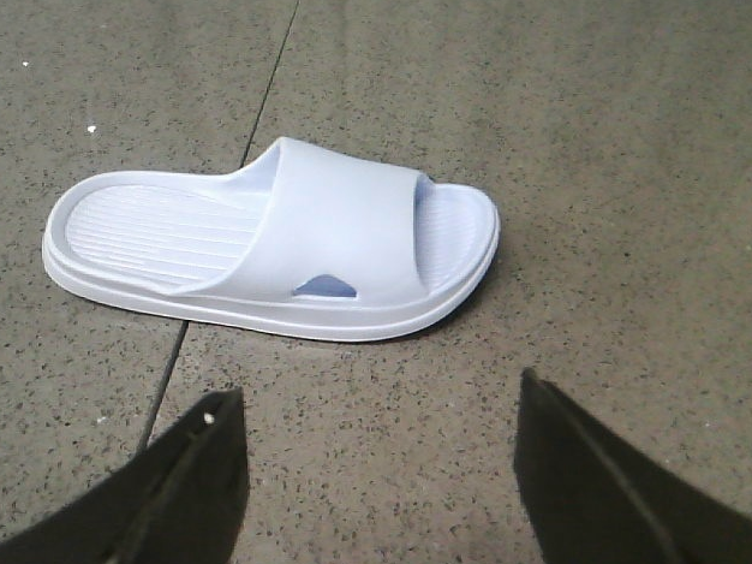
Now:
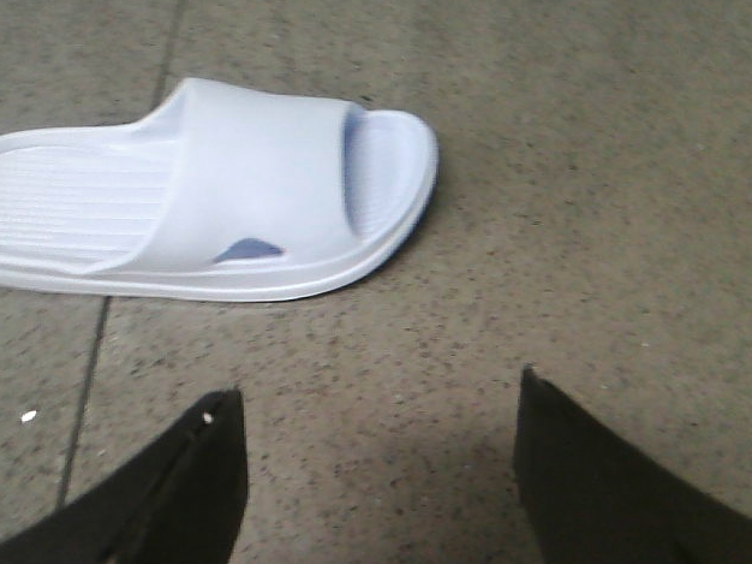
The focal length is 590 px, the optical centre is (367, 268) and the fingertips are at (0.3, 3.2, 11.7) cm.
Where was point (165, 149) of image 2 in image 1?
[252, 200]
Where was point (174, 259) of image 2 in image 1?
[255, 287]
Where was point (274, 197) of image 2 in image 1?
[352, 241]
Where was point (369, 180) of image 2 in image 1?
[435, 243]
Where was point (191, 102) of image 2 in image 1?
[282, 156]
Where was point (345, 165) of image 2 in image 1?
[415, 225]
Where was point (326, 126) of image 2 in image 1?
[401, 188]
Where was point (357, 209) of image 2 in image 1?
[424, 266]
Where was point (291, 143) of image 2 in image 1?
[369, 198]
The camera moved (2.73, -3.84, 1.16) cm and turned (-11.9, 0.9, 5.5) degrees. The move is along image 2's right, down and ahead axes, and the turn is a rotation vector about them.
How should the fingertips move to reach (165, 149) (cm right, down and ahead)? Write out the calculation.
Match in image 1: (252, 200)
Lens distortion: small
With the camera's turn undone = (252, 200) rotated by (11.9, -0.9, -5.5) degrees = (225, 83)
Disparity in y = 83 - 149 = -66 px
Pixels from centre = 83 - 268 = -185 px
Depth = (focal length · move down - pixels from centre · move ahead) / disparity = (590 · (-3.84) - (-185) · 1.16) / (-66) = (-2265.6 - (-214.6)) / (-66) = -2051 / (-66) = 31.1 cm
Right of the camera = (x - centre x) · depth / focal length = (165 - 367) · 31.1 / 590 = -10.6 cm
Down from the camera = (y - centre y) · depth / focal length = (149 - 268) · 31.1 / 590 = -6.3 cm
From the fingertips = (right, down, depth) - fingertips = (-10.6, -6.3, 31.1) - (0.3, 3.2, 11.7) = (-10.9, -9.5, 19.4) cm
Between the fingers? no
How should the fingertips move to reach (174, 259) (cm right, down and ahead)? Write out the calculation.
Match in image 1: (255, 287)
Lens distortion: small
With the camera's turn undone = (255, 287) rotated by (11.9, -0.9, -5.5) degrees = (240, 175)
Disparity in y = 175 - 259 = -84 px
Pixels from centre = 175 - 268 = -93 px
Depth = (focal length · move down - pixels from centre · move ahead) / disparity = (590 · (-3.84) - (-93) · 1.16) / (-84) = (-2265.6 - (-107.88)) / (-84) = -2157.72 / (-84) = 25.7 cm
Right of the camera = (x - centre x) · depth / focal length = (174 - 367) · 25.7 / 590 = -8.4 cm
Down from the camera = (y - centre y) · depth / focal length = (259 - 268) · 25.7 / 590 = -0.4 cm
From the fingertips = (right, down, depth) - fingertips = (-8.4, -0.4, 25.7) - (0.3, 3.2, 11.7) = (-8.7, -3.6, 14.0) cm
Between the fingers? no
